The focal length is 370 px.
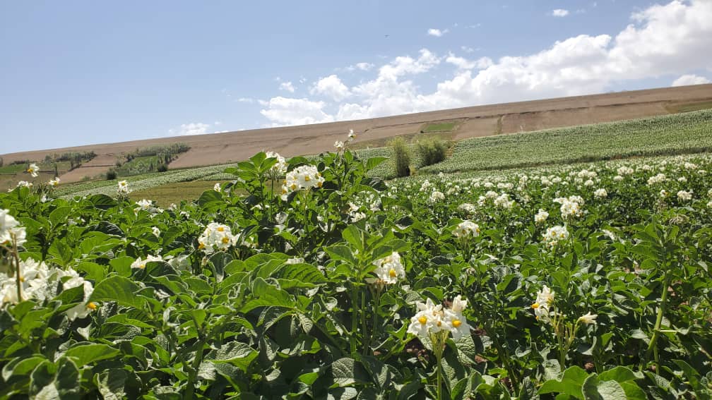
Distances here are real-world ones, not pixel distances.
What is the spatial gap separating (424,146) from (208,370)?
4738 centimetres

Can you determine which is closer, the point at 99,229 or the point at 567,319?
the point at 567,319

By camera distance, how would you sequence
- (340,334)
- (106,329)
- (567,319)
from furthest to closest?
(567,319)
(340,334)
(106,329)

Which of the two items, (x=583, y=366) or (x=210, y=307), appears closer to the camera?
(x=210, y=307)

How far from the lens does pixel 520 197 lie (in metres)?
9.75

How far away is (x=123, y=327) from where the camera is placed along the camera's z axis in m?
1.38

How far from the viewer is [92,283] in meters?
1.48

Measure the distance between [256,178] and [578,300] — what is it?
221 cm

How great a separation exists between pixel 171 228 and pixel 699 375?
9.87 ft

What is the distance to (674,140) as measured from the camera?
3531 centimetres

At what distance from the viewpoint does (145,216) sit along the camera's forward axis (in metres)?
2.86

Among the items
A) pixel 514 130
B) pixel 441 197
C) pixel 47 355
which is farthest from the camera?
pixel 514 130

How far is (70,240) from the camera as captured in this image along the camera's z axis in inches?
90.1

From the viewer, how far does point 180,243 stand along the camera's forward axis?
3061 millimetres

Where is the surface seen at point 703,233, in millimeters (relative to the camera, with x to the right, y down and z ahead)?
(2284, 218, 2445)

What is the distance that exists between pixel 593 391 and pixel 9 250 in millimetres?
1695

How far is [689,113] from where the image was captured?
49.5 m

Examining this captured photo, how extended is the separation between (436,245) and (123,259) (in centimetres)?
226

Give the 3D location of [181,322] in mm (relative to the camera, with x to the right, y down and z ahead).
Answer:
(-725, 509, 1548)

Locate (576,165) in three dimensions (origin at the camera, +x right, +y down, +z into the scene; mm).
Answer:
(15165, -2378, 25531)

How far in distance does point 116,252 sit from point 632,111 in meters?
78.7

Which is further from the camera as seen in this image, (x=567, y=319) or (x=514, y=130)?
(x=514, y=130)

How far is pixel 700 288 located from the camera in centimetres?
244
